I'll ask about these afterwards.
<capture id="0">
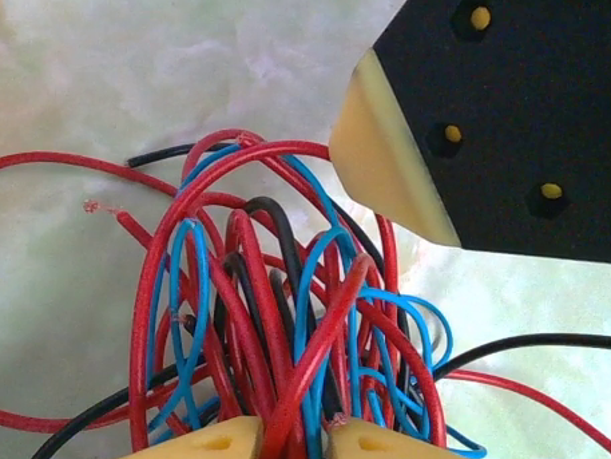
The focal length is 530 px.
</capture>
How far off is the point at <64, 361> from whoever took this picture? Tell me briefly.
Close to 14.2 cm.
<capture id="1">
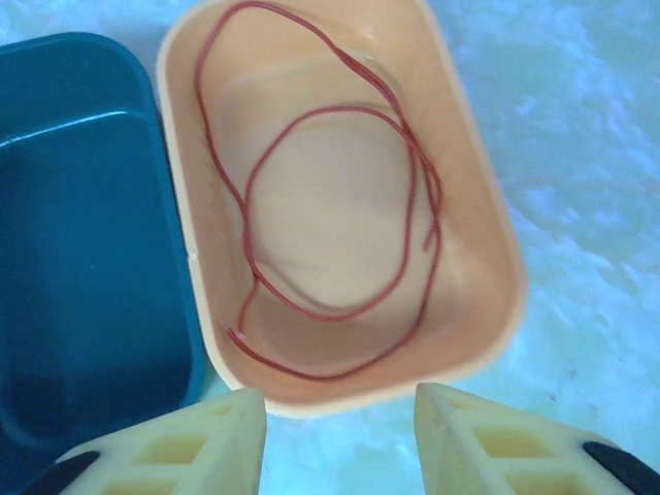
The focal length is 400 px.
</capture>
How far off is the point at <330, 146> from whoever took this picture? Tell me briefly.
I'd say 28.1 cm.
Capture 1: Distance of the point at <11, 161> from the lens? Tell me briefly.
It's 28.2 cm away.
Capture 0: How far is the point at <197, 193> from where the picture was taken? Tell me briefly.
It's about 11.5 cm away.
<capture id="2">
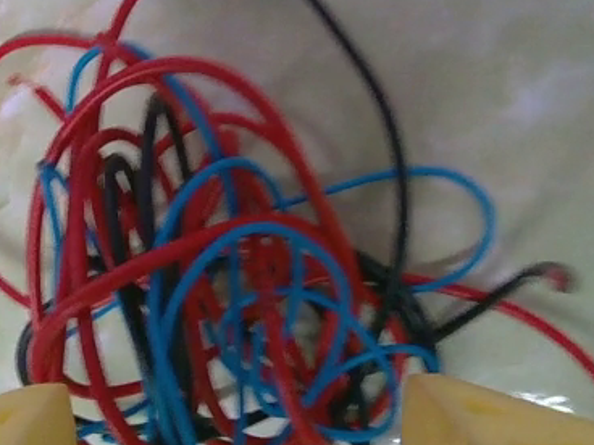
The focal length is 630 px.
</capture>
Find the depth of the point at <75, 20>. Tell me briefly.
About 18.2 cm.
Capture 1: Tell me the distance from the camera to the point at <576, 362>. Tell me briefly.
The point at <576, 362> sits about 25.3 cm away.
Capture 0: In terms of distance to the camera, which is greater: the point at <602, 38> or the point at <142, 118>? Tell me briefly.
It's the point at <142, 118>.
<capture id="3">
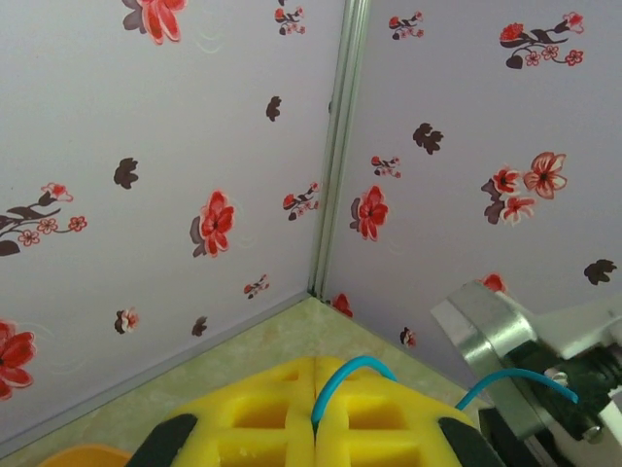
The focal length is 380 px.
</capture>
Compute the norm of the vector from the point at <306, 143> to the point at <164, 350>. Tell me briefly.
The distance is about 46.0 cm.
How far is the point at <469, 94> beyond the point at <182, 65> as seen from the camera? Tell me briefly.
Roughly 10.5 cm farther from the camera.
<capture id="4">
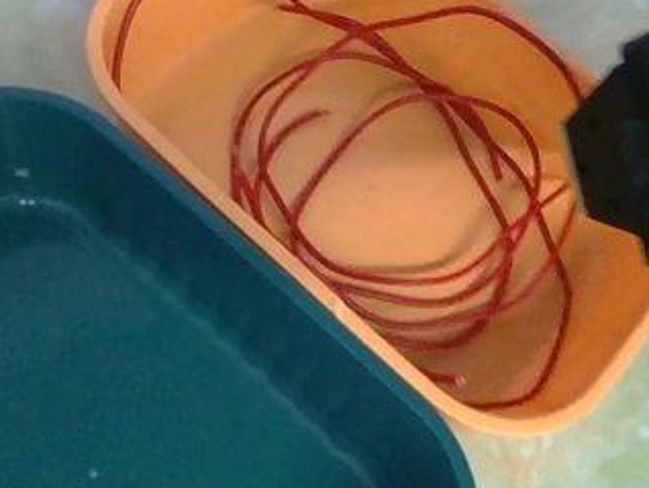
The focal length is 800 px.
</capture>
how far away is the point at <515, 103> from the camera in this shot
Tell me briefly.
I'd say 37.5 cm.
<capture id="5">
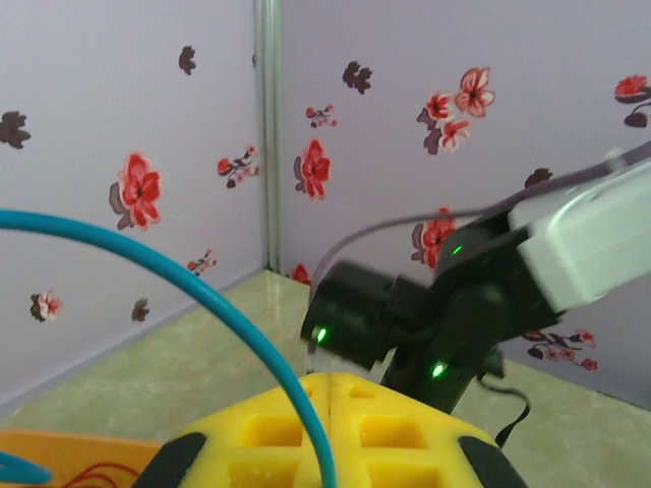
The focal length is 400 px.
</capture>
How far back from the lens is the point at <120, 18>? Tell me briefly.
Close to 53.1 cm.
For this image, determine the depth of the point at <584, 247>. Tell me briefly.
Maybe 20.8 cm.
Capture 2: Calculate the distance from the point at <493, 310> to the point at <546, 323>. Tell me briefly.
Roughly 1.2 cm in a straight line.
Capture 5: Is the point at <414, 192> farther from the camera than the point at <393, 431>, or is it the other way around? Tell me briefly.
The more distant is the point at <414, 192>.
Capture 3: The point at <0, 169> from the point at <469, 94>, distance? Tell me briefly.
Best guess: 64.7 cm.
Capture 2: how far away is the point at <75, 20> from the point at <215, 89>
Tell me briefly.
Roughly 5.2 cm in a straight line.
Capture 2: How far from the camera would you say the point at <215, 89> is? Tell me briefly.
Somewhere near 17.4 cm.
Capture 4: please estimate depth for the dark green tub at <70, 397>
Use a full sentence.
The camera is 30.8 cm from the dark green tub at <70, 397>.
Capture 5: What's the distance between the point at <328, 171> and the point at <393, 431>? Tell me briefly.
71.9 cm or so.
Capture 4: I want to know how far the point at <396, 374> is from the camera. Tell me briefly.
It's roughly 27.2 cm from the lens.
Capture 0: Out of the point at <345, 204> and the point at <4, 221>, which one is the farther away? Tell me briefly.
The point at <345, 204> sits farther back.
